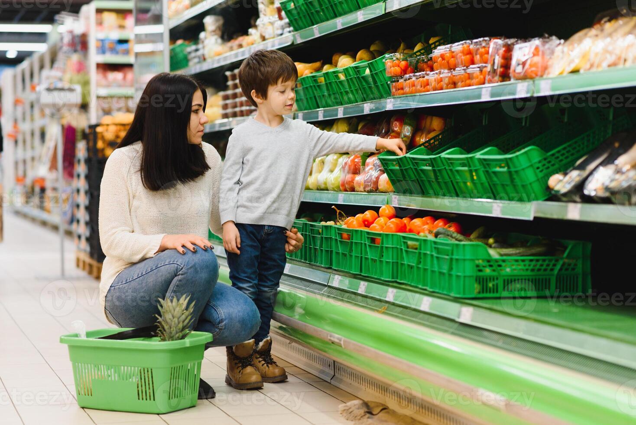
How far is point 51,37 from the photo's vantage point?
12.8 meters

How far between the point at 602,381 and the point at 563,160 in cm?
76

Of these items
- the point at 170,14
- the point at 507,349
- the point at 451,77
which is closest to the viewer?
the point at 507,349

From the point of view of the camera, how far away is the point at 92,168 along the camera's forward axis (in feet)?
20.8

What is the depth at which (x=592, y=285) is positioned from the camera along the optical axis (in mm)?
2678

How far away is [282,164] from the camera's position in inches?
122

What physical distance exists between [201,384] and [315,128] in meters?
1.19

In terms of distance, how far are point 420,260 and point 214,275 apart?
0.78m

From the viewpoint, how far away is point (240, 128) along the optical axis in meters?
3.16

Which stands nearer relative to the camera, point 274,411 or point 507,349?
point 507,349

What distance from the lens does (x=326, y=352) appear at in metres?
3.02

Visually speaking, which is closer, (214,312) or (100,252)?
(214,312)

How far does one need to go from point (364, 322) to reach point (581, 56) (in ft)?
3.98

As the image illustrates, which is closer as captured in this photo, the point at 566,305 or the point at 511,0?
the point at 566,305

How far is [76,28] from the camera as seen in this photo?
9188 millimetres

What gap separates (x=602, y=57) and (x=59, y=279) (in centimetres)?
577

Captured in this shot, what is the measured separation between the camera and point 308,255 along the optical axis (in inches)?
138

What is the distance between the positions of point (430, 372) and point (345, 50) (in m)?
2.31

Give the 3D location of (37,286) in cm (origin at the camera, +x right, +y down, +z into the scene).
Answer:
(-237, 63, 620)

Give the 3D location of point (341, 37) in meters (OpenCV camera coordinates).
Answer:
(0.12, -0.93, 3.90)

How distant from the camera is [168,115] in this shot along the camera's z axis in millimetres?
2838

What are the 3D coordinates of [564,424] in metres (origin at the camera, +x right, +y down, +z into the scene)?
(0.62, 0.53, 1.83)

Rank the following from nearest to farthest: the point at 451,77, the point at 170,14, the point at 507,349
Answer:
1. the point at 507,349
2. the point at 451,77
3. the point at 170,14
